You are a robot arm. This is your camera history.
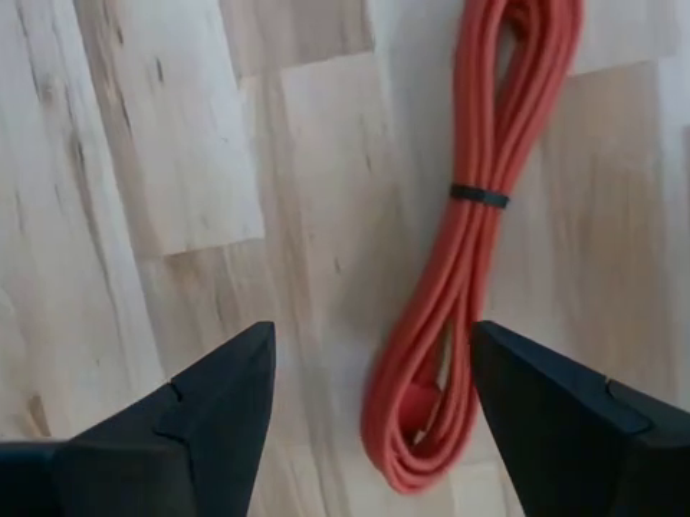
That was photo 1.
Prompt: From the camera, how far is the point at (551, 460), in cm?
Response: about 7.5cm

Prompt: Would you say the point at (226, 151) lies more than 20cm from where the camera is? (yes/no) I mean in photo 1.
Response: no

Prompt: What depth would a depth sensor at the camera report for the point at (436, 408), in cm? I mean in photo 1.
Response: about 14.9cm

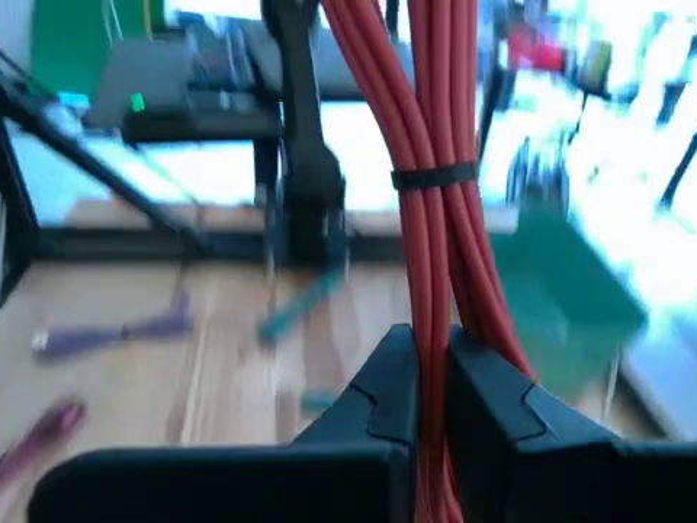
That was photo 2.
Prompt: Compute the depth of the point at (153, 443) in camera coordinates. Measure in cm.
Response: about 46.5cm

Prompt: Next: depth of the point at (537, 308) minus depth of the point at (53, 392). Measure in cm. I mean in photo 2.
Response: about 15.9cm

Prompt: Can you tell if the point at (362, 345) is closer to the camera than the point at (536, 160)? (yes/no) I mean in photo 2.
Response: yes

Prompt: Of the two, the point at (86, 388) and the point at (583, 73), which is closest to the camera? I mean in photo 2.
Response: the point at (86, 388)

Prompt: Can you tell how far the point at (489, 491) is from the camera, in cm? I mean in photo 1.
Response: about 16.3cm

